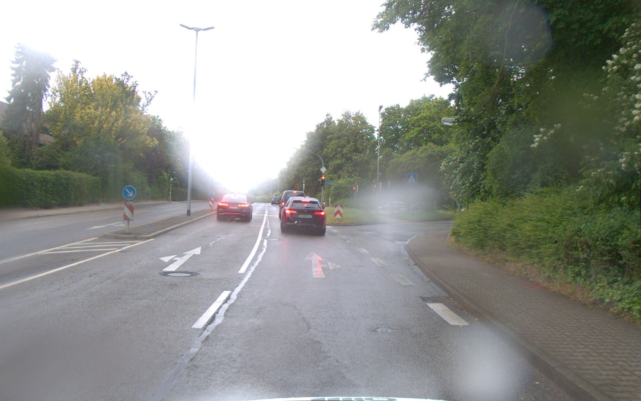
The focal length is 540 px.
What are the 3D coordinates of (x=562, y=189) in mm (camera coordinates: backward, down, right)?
(-11531, -155, 5062)

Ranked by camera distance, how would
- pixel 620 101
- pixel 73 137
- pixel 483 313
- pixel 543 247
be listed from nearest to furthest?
1. pixel 483 313
2. pixel 620 101
3. pixel 543 247
4. pixel 73 137

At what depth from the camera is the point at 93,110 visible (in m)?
45.2

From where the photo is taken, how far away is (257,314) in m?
7.23

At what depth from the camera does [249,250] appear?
15.4 meters

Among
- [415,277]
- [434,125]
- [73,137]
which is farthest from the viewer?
[434,125]

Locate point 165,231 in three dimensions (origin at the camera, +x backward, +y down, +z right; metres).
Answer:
(-20.21, 1.20, -6.01)

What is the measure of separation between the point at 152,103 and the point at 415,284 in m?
45.3

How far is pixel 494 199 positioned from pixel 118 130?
38.7m

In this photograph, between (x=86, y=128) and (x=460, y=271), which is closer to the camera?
(x=460, y=271)

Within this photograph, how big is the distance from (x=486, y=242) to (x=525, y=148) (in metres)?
2.60

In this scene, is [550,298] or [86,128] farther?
[86,128]

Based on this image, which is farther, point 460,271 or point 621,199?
point 460,271

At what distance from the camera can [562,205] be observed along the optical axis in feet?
35.0

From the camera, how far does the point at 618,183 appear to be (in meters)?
8.27

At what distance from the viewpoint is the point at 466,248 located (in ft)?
56.9

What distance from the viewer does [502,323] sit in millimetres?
6485

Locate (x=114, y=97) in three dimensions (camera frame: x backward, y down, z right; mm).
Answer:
(-46773, -8286, -18366)

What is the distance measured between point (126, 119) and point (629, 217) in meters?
46.2

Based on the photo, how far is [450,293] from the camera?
9235 millimetres

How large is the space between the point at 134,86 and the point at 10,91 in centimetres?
1033

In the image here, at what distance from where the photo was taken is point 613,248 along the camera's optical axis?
7777 mm

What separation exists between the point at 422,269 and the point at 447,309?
485 centimetres
